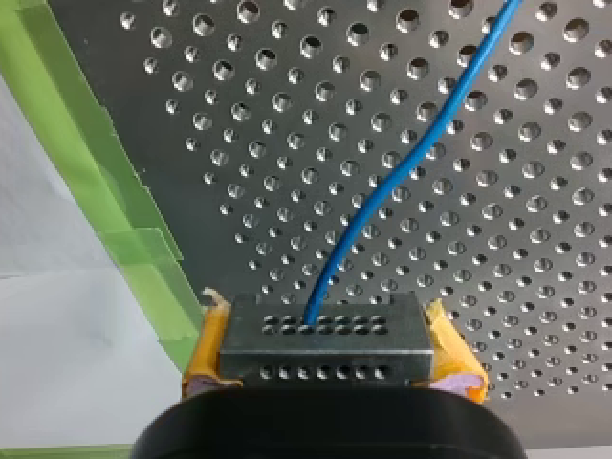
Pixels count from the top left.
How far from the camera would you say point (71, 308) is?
Its depth is about 37.9 cm.
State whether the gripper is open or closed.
Open, around a metal block
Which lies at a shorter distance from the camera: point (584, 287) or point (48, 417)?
Point (584, 287) is closest.
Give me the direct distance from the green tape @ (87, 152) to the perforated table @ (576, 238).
Somewhere around 24.7 cm.
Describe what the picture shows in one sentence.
A blue cable runs down to a metal block with rows of holes at the gripper, above a perforated metal surface edged with green tape.
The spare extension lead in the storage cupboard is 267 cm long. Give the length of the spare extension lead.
267 cm
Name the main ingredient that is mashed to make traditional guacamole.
Avocado
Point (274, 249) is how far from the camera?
Maybe 31.6 cm.
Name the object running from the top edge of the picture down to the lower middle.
A blue cable
